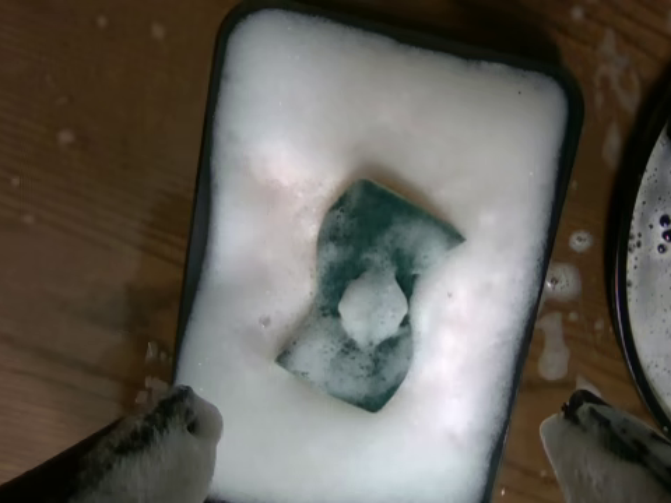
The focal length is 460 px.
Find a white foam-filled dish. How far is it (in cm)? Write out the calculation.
Position in the image: (347, 105)
Opposite edges: (206, 240), (532, 315)
Span in pixels = √((532 - 206)² + (315 - 240)²) = 335 px
Actual span ≈ 18.0 cm
Depth = focal length × actual span / span in pixels = 460 × 18.0 / 335 = 24.7 cm
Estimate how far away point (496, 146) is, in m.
0.237
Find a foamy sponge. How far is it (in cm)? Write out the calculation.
Position in the image: (385, 239)
Opposite edges: (325, 390), (405, 202)
Span in pixels = √((405 - 325)² + (390 - 202)²) = 204 px
Actual span ≈ 11.2 cm
Depth = focal length × actual span / span in pixels = 460 × 11.2 / 204 = 25.3 cm
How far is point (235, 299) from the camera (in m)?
0.241
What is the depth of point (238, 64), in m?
0.220
